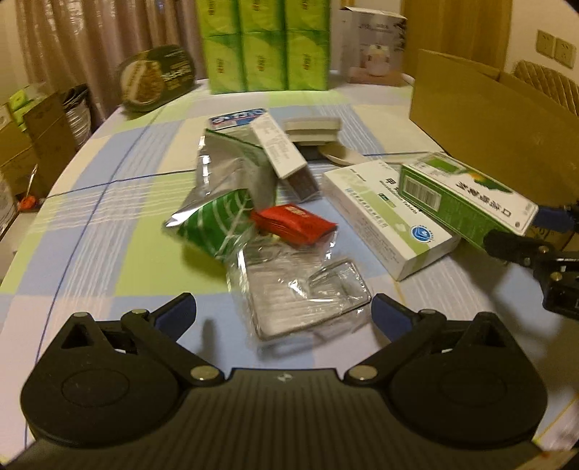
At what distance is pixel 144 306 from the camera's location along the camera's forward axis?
0.173 meters

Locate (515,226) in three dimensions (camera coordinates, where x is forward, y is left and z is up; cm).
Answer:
(12.6, -14.9, 0.2)

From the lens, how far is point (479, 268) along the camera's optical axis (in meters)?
0.185

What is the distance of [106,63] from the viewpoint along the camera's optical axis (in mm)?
1046

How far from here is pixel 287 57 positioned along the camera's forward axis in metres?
0.444

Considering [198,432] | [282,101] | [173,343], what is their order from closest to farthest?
1. [198,432]
2. [173,343]
3. [282,101]

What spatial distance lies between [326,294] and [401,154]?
0.243 metres

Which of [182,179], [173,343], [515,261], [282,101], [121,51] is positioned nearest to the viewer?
[173,343]

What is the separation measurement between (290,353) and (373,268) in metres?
0.090

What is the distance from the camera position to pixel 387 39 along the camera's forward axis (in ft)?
1.476

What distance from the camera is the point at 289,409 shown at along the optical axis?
0.159ft

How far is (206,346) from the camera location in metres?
0.154

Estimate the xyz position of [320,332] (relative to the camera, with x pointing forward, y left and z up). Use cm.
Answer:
(15.6, -2.2, -6.3)

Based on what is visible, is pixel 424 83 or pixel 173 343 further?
pixel 424 83

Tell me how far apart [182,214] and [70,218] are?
202mm

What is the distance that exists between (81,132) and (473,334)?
5.193ft

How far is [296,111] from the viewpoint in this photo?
16.17 inches

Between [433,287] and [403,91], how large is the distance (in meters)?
0.512

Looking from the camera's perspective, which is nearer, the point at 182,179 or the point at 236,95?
the point at 182,179

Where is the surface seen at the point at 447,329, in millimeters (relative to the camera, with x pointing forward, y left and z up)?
(79, -58, -36)

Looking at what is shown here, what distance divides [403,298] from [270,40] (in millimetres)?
485

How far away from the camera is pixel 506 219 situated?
0.132 meters
